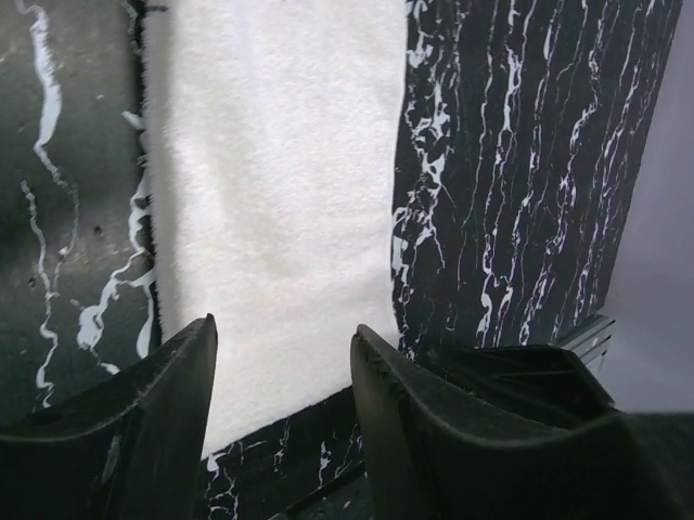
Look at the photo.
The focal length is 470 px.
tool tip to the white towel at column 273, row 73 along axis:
5 in
